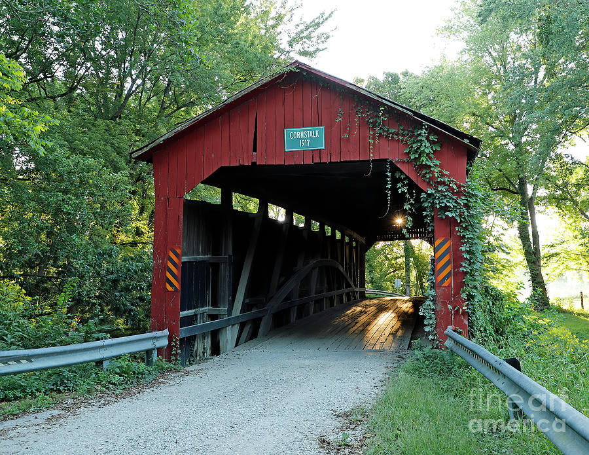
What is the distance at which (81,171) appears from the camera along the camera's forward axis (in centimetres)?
864

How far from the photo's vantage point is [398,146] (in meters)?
6.21

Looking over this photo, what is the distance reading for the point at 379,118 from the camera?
6258mm

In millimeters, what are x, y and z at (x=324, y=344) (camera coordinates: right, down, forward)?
(542, 2120, 7895)

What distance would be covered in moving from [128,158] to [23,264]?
4.30 metres

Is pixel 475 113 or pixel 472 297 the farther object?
pixel 475 113

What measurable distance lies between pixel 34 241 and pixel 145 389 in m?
4.85

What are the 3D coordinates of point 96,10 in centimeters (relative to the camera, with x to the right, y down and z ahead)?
(-401, -438, 878)

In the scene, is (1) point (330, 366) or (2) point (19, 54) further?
(2) point (19, 54)

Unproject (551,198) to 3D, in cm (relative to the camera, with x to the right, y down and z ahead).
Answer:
(1037, -119, 1752)

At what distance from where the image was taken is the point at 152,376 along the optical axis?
552 centimetres

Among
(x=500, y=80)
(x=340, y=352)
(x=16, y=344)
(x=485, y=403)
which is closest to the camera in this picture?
(x=485, y=403)

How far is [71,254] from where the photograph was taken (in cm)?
855

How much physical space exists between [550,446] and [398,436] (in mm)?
1058

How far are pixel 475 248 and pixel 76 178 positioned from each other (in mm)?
7341

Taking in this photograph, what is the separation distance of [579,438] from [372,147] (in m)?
4.75

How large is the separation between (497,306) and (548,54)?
756 centimetres

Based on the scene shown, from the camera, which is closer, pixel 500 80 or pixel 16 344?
pixel 16 344

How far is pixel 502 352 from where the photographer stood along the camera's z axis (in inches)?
190

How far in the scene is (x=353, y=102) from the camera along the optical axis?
6.38m

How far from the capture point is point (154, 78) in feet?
41.5

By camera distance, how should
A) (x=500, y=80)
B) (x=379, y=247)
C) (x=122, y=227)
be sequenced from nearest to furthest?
(x=122, y=227), (x=500, y=80), (x=379, y=247)

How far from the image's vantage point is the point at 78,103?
1177 cm
